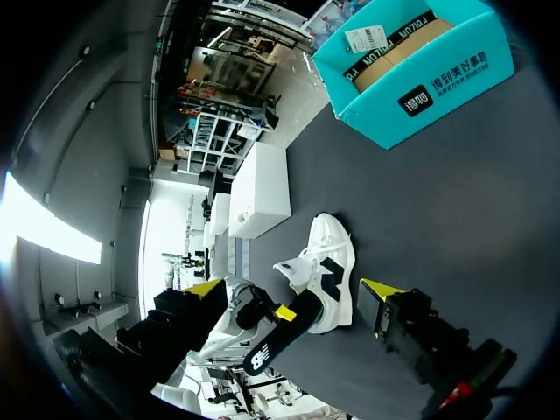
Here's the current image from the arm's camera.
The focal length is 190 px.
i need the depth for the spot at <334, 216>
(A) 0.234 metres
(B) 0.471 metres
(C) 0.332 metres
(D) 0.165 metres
B
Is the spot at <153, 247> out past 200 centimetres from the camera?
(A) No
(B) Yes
B
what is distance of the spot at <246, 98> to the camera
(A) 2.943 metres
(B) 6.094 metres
A
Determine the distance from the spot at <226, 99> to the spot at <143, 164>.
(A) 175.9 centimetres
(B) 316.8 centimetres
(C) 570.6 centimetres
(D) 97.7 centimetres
B
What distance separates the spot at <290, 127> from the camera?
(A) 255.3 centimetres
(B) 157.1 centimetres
A
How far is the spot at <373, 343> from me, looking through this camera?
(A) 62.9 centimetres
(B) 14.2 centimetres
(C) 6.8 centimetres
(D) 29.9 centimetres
D
